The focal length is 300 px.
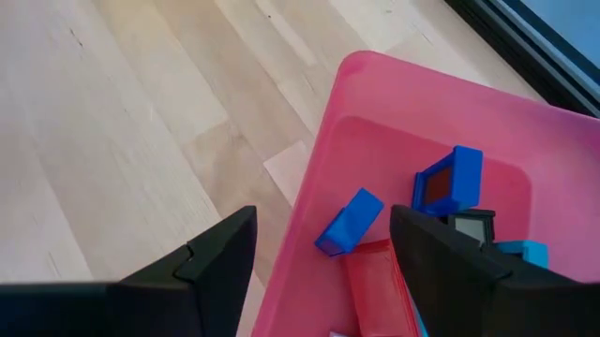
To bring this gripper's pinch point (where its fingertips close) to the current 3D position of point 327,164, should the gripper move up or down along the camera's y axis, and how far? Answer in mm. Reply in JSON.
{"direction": "up", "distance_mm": 20}

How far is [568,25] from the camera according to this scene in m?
0.300

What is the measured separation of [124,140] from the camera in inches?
9.40

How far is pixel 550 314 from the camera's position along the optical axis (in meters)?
0.047

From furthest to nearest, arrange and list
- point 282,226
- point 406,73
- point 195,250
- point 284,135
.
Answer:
point 284,135, point 282,226, point 406,73, point 195,250

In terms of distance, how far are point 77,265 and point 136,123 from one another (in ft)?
0.366

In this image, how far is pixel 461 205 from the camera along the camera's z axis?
0.583 feet

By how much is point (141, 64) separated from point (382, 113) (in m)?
0.210

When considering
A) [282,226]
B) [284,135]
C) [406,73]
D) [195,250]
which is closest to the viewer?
[195,250]

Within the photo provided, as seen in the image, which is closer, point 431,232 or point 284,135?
point 431,232

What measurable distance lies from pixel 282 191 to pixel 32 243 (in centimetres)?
17.9

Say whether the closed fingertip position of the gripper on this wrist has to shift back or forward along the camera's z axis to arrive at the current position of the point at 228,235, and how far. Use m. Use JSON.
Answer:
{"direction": "back", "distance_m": 0.029}

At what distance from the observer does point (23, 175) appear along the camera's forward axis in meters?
0.226

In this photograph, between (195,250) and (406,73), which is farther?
(406,73)

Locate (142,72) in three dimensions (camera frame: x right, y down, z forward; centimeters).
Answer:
(-13.3, -8.0, 25.8)

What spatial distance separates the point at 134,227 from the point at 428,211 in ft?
0.686

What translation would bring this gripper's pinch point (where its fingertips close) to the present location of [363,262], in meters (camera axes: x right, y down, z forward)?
(0.033, 0.046, 0.094)

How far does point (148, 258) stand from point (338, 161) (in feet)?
0.513

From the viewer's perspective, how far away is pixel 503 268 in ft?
0.205

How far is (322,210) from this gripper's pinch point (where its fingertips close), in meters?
0.122

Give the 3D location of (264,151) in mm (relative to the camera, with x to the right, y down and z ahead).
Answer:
(-27, -12, 242)

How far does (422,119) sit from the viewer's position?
238mm

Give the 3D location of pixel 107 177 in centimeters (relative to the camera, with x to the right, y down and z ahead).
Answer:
(-14.5, 0.8, 22.9)

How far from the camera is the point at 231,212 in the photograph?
0.226m

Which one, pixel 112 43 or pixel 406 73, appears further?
pixel 112 43

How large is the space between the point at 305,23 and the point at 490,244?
0.238m

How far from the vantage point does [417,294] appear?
8.8 centimetres
